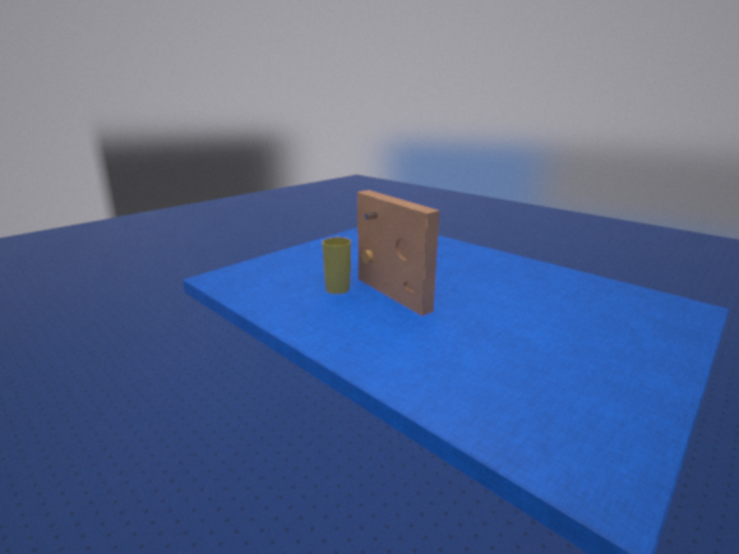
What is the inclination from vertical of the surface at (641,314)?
90°
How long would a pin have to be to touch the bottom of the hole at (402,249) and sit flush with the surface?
0.7 centimetres
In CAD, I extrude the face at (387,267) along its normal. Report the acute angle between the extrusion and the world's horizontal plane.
0°
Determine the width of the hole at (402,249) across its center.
3.6 centimetres
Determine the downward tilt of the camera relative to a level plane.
23°
